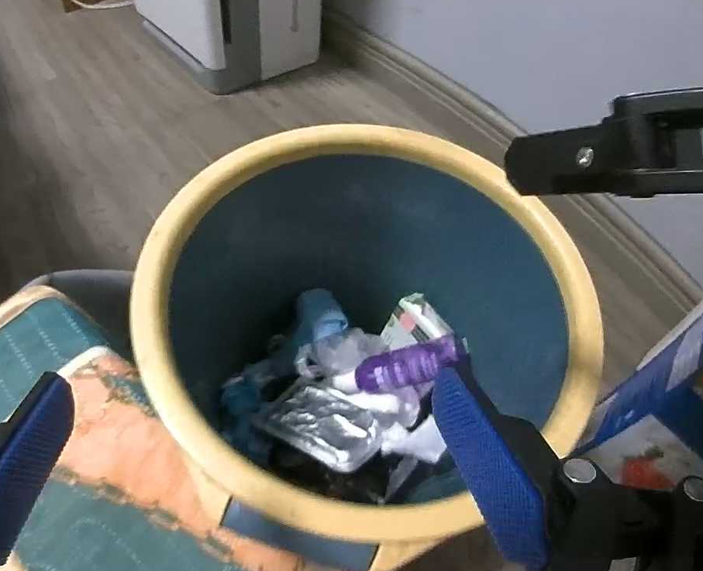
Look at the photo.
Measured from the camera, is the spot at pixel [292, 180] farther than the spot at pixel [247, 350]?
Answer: No
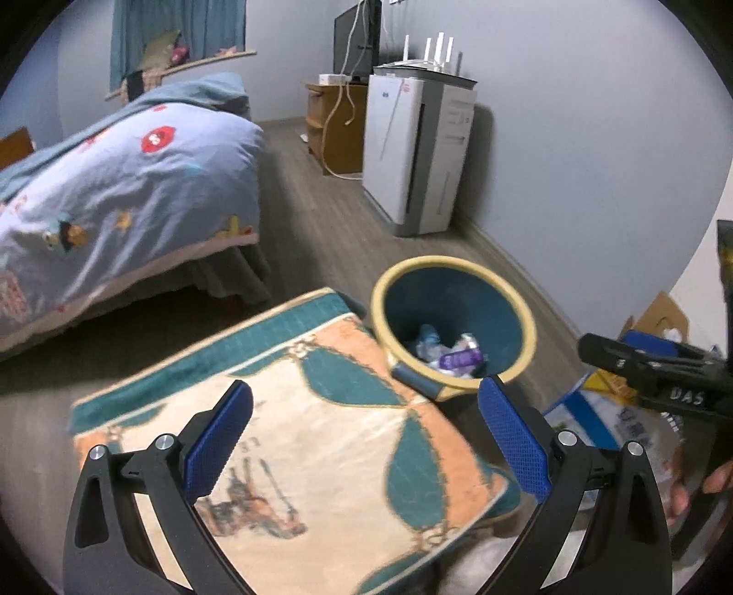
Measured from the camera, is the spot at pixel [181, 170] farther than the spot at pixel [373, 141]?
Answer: No
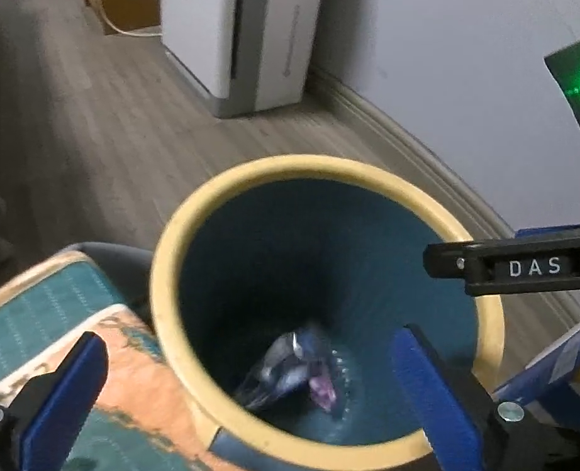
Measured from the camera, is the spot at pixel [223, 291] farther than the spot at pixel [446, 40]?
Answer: No
